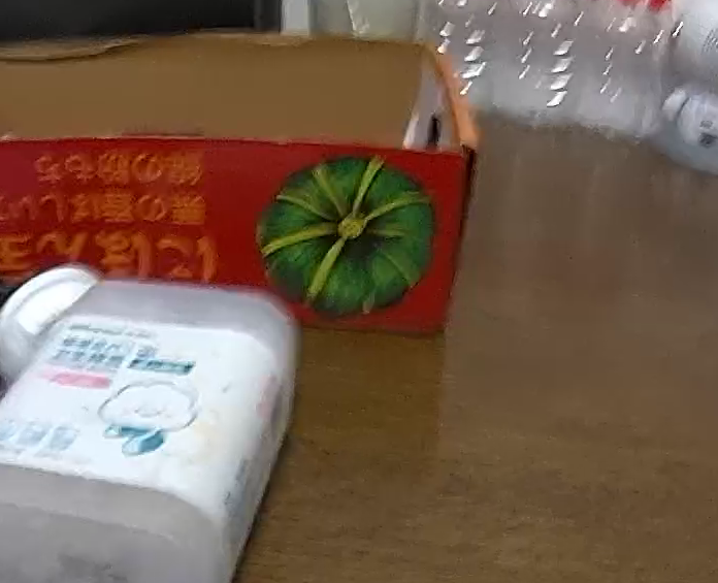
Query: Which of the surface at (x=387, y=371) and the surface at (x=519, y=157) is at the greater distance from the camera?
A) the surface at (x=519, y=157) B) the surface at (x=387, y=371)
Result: A)
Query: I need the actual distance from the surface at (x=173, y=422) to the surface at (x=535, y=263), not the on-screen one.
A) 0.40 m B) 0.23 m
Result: B)
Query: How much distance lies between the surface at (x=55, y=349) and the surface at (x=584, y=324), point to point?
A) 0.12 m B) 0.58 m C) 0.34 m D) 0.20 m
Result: D)
